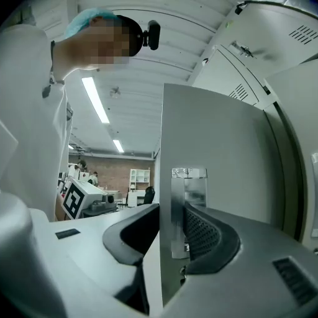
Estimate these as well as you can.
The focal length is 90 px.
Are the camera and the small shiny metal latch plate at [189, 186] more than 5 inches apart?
nope
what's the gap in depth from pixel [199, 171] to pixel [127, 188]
178.5 inches
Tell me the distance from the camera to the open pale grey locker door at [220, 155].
4.0 inches
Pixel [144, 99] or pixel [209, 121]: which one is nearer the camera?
pixel [209, 121]
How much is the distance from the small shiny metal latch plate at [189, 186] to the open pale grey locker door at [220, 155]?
2.2 inches
